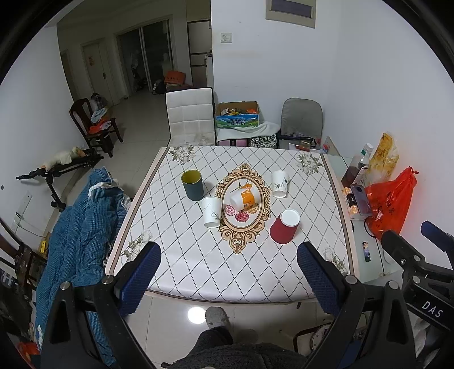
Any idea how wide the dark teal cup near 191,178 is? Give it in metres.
about 0.067 metres

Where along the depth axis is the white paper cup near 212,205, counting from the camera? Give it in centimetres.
about 57.0 centimetres

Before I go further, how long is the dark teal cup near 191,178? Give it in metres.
about 0.117 metres

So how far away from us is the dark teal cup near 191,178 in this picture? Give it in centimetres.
about 62.3 centimetres

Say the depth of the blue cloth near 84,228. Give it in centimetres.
about 81.3 centimetres

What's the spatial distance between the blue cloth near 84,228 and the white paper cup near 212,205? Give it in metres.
about 0.918 metres

